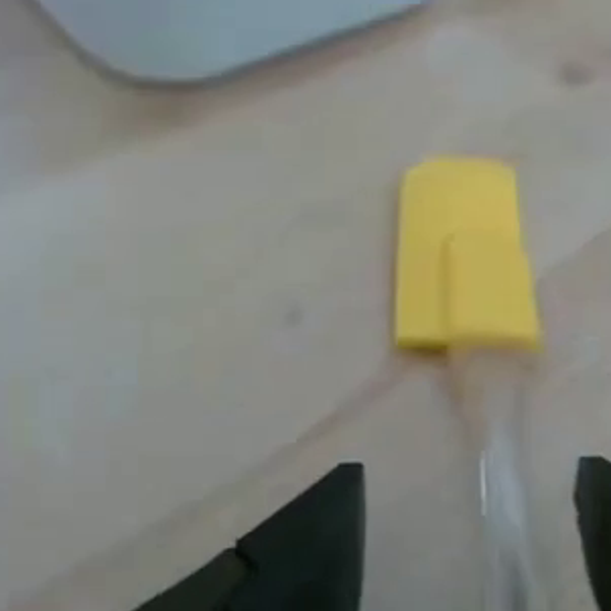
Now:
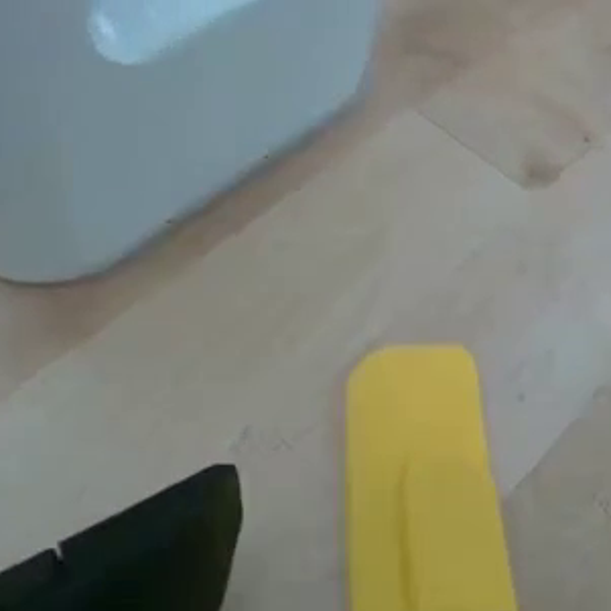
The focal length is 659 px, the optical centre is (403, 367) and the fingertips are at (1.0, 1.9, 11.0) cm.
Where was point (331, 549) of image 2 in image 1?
[381, 292]
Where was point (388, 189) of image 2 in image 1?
[446, 66]
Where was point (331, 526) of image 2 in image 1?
[383, 278]
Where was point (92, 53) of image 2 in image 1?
out of view
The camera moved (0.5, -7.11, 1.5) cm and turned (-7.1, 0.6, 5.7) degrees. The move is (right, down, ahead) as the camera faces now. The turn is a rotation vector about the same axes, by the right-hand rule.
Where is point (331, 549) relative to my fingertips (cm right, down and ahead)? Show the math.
In image 1: (381, 292)
Lens distortion: small
With the camera's turn undone = (381, 292) rotated by (7.1, -0.6, -5.7) degrees = (362, 211)
Parallax in y = 211 - 549 = -338 px
Pixels from centre = 211 - 367 = -156 px
Depth = (focal length * move down - pixels from centre * move ahead) / parallax = (659 * (-7.11) - (-156) * 1.5) / (-338) = (-4685.49 - (-234)) / (-338) = -4451.49 / (-338) = 13.2 cm
Right of the camera = (x - centre x) * depth / focal length = (331 - 403) * 13.2 / 659 = -1.4 cm
Down from the camera = (y - centre y) * depth / focal length = (549 - 367) * 13.2 / 659 = 3.6 cm
From the fingertips = (right, down, depth) - fingertips = (-1.4, 3.6, 13.2) - (1.0, 1.9, 11.0) = (-2.4, 1.7, 2.2) cm
Between the fingers? no
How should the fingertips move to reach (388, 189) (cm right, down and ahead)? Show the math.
In image 1: (446, 66)
Lens distortion: small
With the camera's turn undone = (446, 66) rotated by (7.1, -0.6, -5.7) degrees = (405, -42)
Parallax in y = -42 - 189 = -231 px
Pixels from centre = -42 - 367 = -409 px
Depth = (focal length * move down - pixels from centre * move ahead) / parallax = (659 * (-7.11) - (-409) * 1.5) / (-231) = (-4685.49 - (-613.5)) / (-231) = -4071.99 / (-231) = 17.6 cm
Right of the camera = (x - centre x) * depth / focal length = (388 - 403) * 17.6 / 659 = -0.4 cm
Down from the camera = (y - centre y) * depth / focal length = (189 - 367) * 17.6 / 659 = -4.8 cm
From the fingertips = (right, down, depth) - fingertips = (-0.4, -4.8, 17.6) - (1.0, 1.9, 11.0) = (-1.4, -6.7, 6.6) cm
Between the fingers? no
